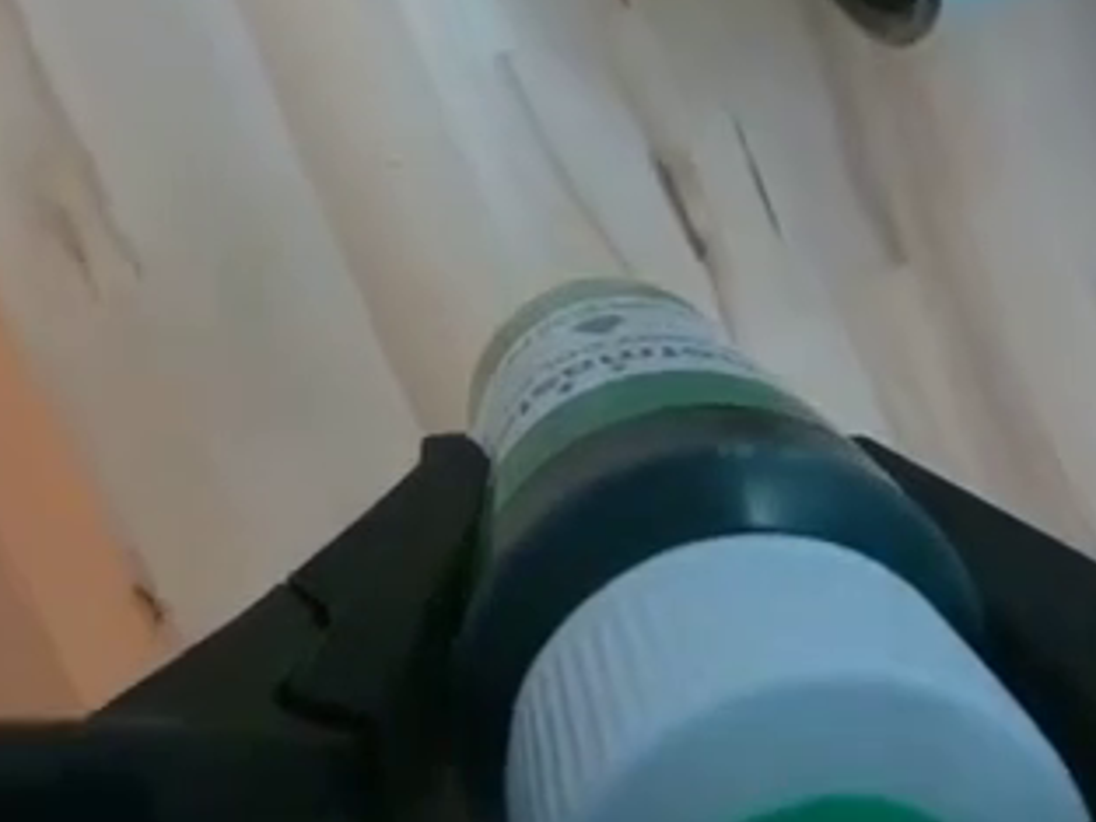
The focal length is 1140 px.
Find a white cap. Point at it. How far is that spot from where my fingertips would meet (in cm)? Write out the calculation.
Where the fingertips would meet: pixel (665, 478), depth ≈ 10.9 cm
White cap: pixel (754, 683), depth ≈ 5.8 cm
Ahead = object depth − fingertip depth = 5.8 − 10.9 = -5.1 cm
Right of the fingertips ≈ 0.0 cm
Down from the fingertips ≈ 0.2 cm
Distance = √(ahead² + right² + down²) = √((-5.1)² + 0.0² + 0.2²) = 5.1 cm
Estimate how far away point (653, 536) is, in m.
0.074
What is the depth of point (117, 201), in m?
0.257
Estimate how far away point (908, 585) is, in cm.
7.1
